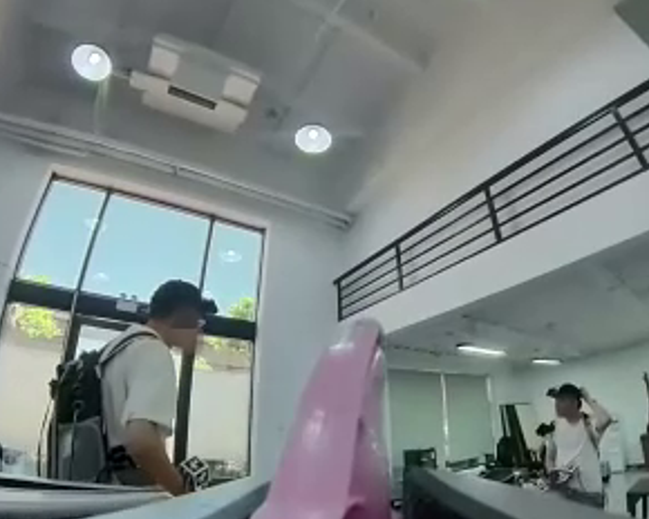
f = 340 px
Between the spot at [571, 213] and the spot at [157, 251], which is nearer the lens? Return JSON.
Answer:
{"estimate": "spot at [571, 213]"}
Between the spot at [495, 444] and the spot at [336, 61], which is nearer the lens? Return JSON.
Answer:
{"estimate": "spot at [336, 61]"}
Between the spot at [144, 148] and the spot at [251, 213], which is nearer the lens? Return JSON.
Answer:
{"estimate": "spot at [144, 148]"}
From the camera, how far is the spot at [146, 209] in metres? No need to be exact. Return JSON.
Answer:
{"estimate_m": 5.3}
